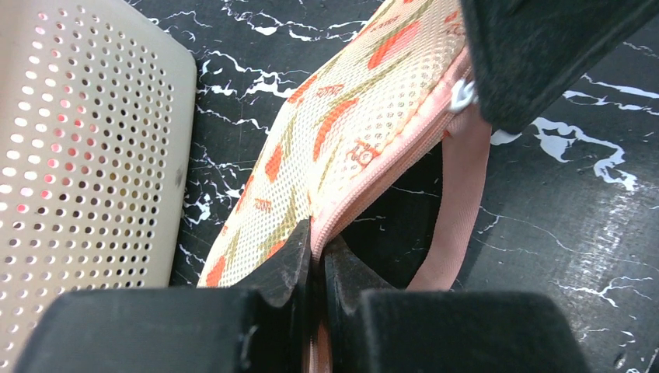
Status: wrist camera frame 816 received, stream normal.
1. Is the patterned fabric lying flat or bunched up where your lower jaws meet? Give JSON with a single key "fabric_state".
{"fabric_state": "bunched up"}
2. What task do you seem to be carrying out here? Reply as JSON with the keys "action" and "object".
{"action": "gripping and handling", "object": "patterned fabric item with pink trim"}
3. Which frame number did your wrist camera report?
Frame 816
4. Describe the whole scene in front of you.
A cream fabric with an orange-red pattern and pink trim is pinched in the dark gripper at the bottom, and another dark gripper part reaches in at the top right. A white container with rows of round holes stands on the left. The surface underneath is black with white marble-like veins.
5. Taking depth into account, what's the distance between point (298, 241) and the spot seen at (458, 203)?
Approx. 14 cm
6. Could you estimate how far point (298, 241) is from the camera?
Approx. 12 cm
7. Depth reading at point (328, 143)?
Approx. 13 cm
8. Tell me the distance between the camera and the spot seen at (458, 203).
Approx. 21 cm
